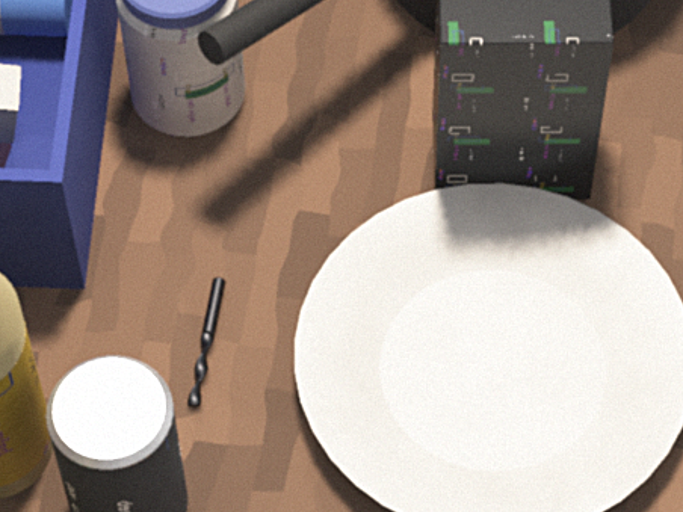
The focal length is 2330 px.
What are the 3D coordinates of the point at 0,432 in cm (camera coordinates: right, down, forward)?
(-18.3, 9.5, 126.3)

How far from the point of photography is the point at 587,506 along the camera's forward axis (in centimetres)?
129.6

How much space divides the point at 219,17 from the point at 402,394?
24.4cm

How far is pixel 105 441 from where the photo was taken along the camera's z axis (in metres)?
1.209

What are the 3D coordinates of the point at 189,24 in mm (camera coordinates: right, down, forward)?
(-88, -134, 1350)

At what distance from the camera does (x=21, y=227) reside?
1336 millimetres

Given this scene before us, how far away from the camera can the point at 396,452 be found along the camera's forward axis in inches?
52.30

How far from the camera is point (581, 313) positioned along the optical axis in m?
1.378

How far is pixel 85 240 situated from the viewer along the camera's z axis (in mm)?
1389

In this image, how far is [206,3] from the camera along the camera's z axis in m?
1.344

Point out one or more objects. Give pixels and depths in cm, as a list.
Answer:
- box (520, 70): 130.4 cm
- jar (168, 26): 134.9 cm

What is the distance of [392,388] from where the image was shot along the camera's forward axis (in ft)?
4.443
